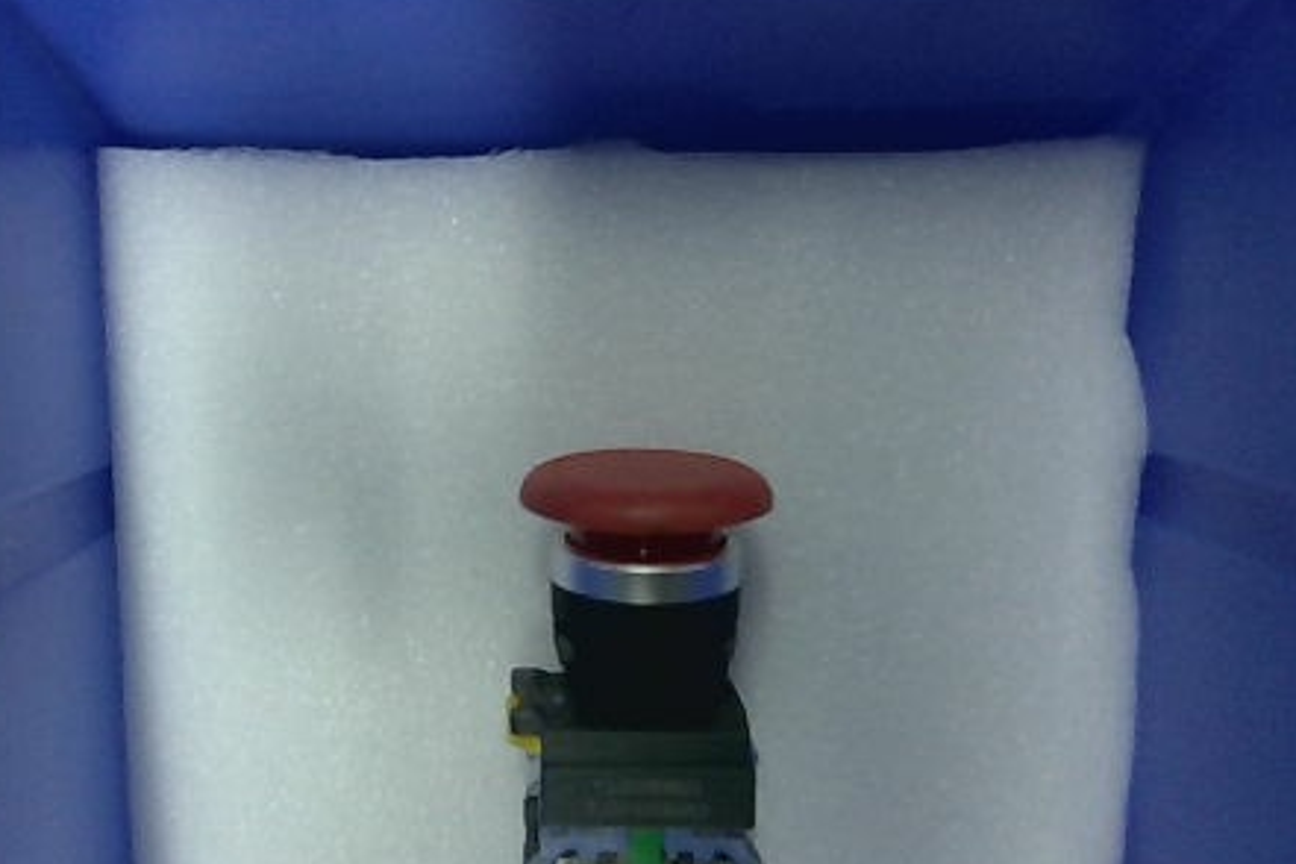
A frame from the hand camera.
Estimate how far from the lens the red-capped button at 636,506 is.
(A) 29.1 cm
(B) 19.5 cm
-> B
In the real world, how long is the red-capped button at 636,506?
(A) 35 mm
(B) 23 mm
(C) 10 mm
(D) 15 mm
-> A
